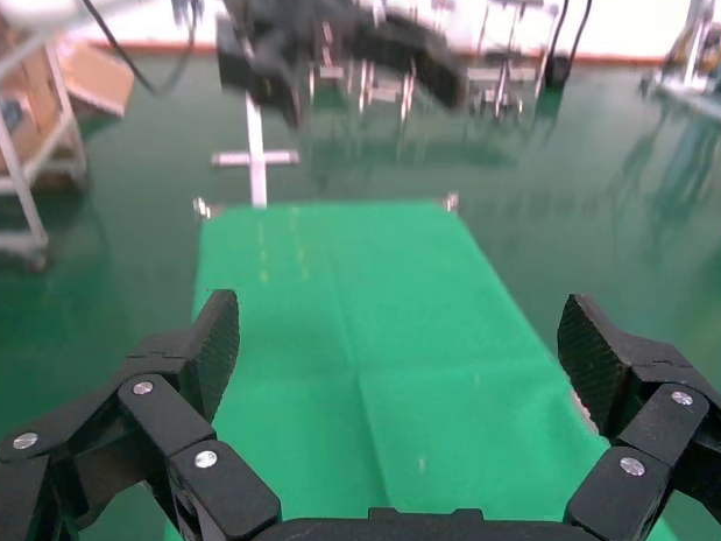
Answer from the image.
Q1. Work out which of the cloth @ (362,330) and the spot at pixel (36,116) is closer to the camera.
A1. cloth @ (362,330)

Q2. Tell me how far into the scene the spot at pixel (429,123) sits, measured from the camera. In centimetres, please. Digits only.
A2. 313.2

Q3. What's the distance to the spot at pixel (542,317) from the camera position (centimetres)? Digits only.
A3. 180.0

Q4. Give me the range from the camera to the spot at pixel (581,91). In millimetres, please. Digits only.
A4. 3512

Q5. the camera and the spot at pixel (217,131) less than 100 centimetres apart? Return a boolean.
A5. false

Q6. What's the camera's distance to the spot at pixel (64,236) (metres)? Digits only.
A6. 1.908

